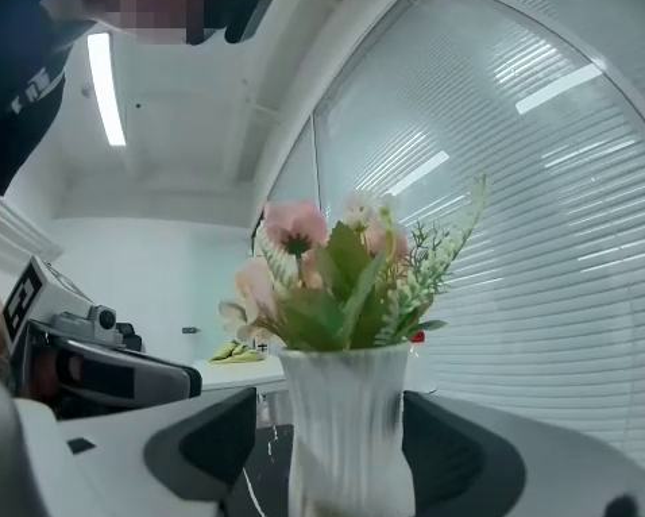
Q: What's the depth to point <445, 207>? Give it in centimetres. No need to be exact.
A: 50 cm
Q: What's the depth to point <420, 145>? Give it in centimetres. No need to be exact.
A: 59 cm
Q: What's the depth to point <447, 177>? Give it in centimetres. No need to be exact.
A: 50 cm
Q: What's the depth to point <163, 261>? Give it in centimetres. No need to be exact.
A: 241 cm
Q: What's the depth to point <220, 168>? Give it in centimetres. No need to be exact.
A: 318 cm
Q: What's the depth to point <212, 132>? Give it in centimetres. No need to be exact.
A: 252 cm
